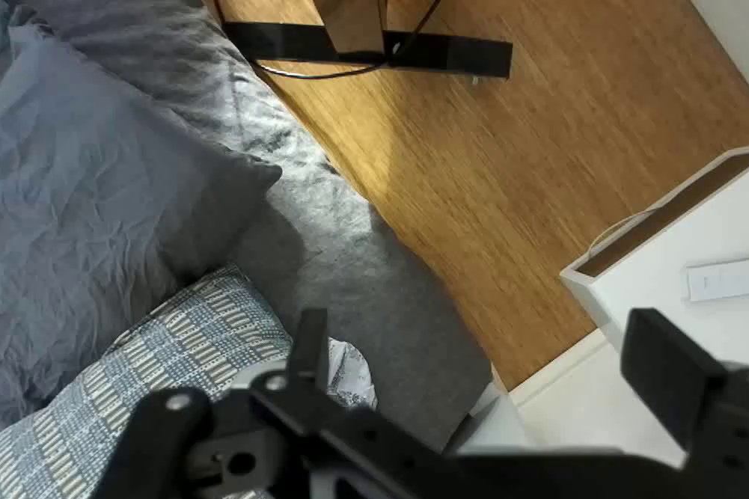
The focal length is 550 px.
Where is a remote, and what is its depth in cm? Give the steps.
Pixel: (735, 279)
Edge pixels: (739, 259), (744, 296)
Span in pixels = sqrt((744 - 739)^2 + (296 - 259)^2) = 37 px
Real span: about 4.5 cm
Depth = focal length * real span / span in pixels = 550 * 4.5 / 37 = 66.9 cm
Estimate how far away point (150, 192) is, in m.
0.737
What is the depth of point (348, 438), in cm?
9.0
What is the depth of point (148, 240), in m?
0.748
